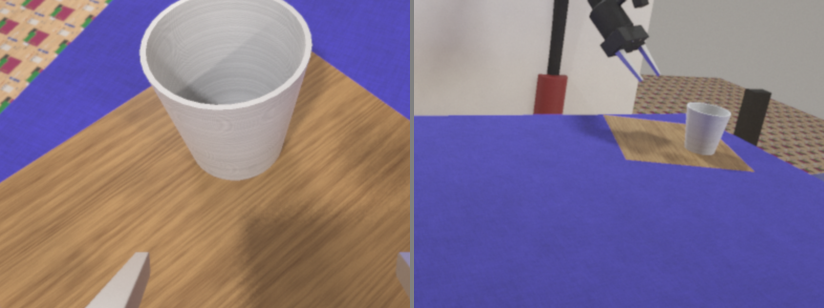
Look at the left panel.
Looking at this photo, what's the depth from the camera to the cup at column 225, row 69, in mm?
305mm.
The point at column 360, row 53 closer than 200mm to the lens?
No.
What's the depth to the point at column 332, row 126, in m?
0.312m.
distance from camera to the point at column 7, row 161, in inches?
13.0in.
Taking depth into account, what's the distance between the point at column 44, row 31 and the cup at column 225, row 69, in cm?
174.7cm.
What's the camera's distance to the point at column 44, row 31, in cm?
187.5cm.
